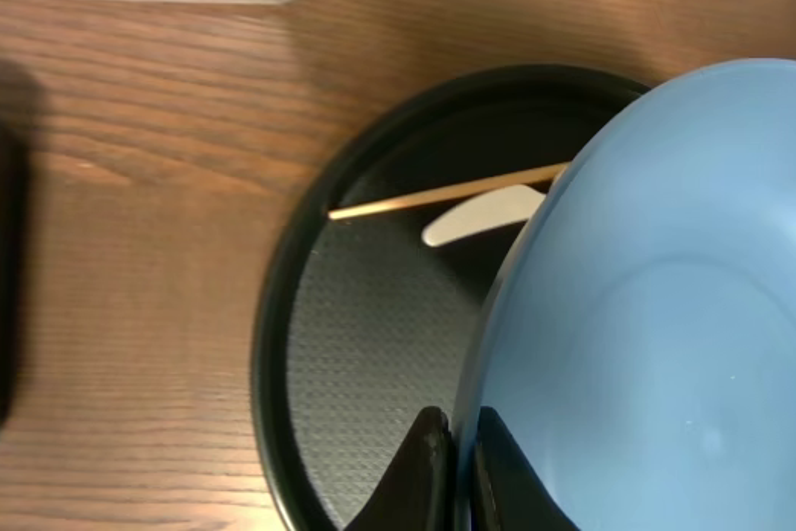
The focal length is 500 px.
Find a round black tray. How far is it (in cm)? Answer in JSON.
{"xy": [372, 296], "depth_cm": 29.0}
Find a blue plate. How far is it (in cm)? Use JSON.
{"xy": [705, 365], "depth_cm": 14.6}
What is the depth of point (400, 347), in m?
0.291
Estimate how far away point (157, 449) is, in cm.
26.2
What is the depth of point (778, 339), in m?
0.157
